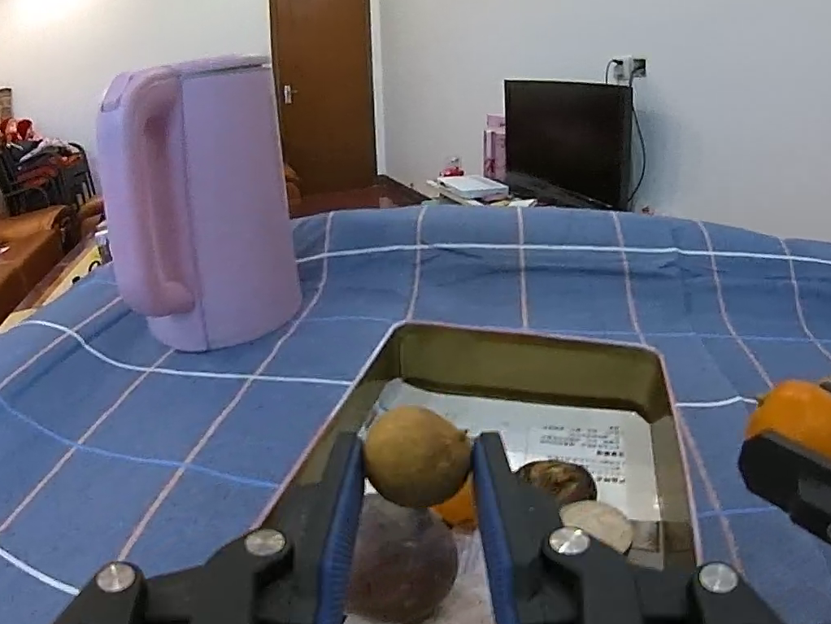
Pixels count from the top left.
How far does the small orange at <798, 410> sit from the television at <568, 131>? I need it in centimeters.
Approximately 182.3 cm.
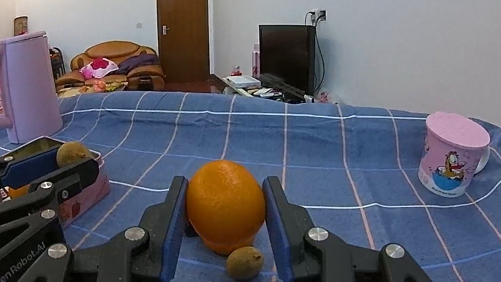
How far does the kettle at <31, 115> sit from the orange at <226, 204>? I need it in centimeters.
Approximately 50.2 cm.
